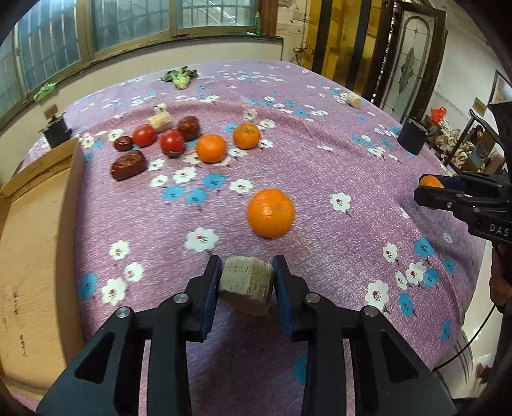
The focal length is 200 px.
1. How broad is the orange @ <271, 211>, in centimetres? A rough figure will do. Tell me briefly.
From the image, the width of the orange @ <271, 211> is estimated at 3 cm.
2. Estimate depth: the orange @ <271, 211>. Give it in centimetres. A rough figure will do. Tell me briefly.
The camera sees the orange @ <271, 211> at a depth of 14 cm.
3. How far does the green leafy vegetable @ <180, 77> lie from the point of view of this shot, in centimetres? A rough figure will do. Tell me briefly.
The range from the camera to the green leafy vegetable @ <180, 77> is 38 cm.
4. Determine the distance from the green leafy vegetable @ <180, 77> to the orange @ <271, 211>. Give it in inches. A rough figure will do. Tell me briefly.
As the crow flies, the green leafy vegetable @ <180, 77> to the orange @ <271, 211> is 18 in.
